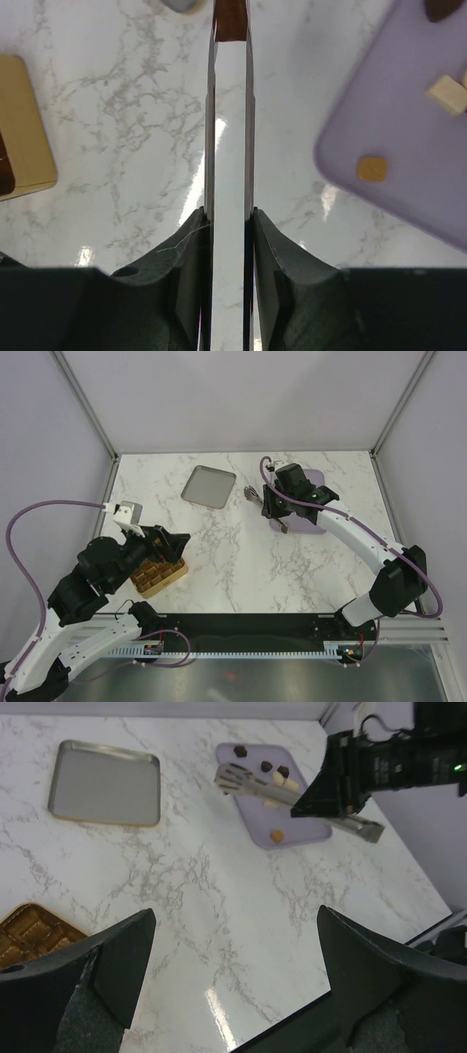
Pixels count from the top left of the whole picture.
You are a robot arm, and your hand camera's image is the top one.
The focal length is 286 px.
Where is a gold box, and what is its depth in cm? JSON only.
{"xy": [26, 125], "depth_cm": 35.5}
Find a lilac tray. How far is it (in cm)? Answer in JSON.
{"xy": [394, 110], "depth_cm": 27.5}
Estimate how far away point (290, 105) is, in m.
0.30
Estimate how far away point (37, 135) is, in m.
0.36
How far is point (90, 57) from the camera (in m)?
0.35
